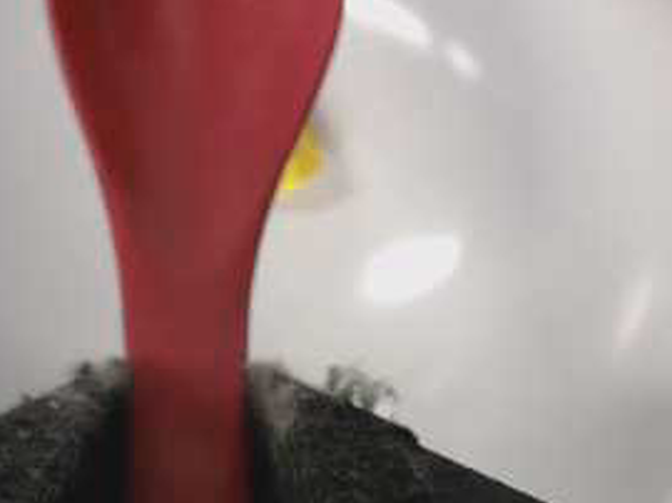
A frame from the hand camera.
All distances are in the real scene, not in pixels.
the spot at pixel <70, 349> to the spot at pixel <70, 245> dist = 1.8 cm
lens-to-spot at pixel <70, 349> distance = 26.9 cm
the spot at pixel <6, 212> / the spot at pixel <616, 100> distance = 9.9 cm
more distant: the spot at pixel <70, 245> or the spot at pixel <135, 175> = the spot at pixel <70, 245>
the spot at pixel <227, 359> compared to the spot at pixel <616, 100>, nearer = the spot at pixel <227, 359>
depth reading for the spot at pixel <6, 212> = 26.5 cm
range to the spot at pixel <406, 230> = 27.0 cm
